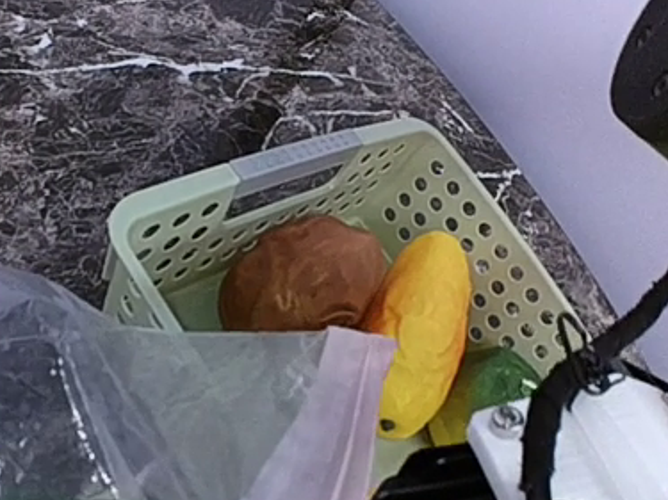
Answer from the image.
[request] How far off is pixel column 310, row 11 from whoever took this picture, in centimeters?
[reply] 52.3 centimeters
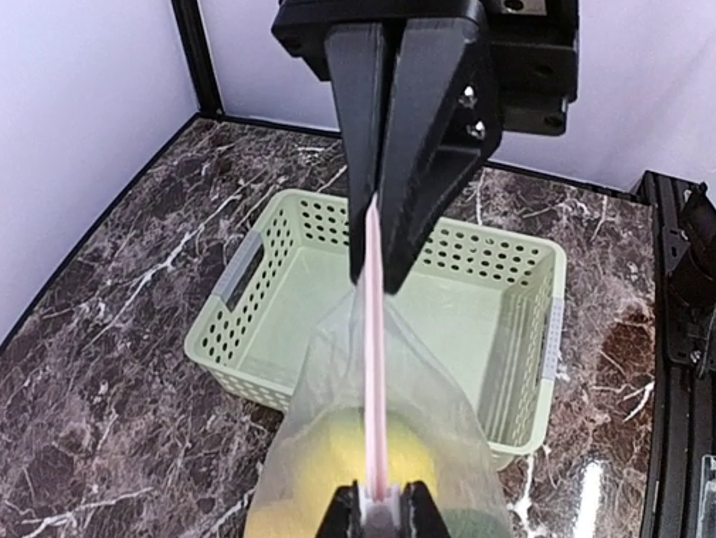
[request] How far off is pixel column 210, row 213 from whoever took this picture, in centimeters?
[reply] 60.5 centimeters
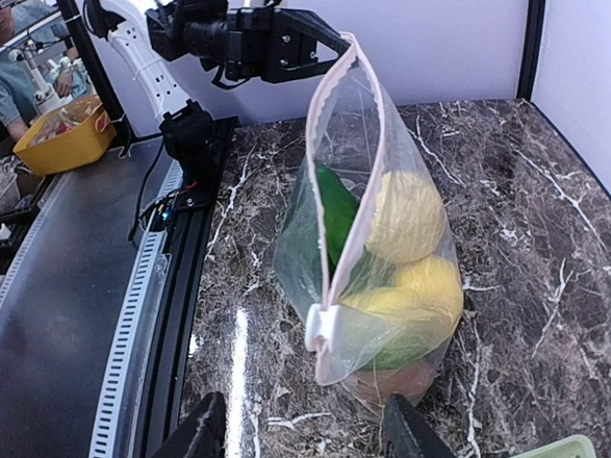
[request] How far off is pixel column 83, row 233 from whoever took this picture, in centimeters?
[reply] 62.0 centimeters
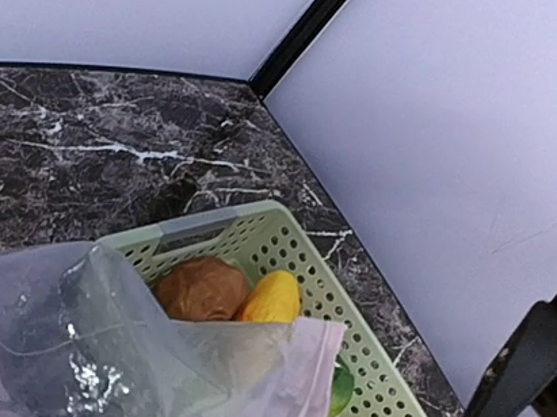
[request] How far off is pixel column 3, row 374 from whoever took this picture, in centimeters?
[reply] 22.9 centimeters
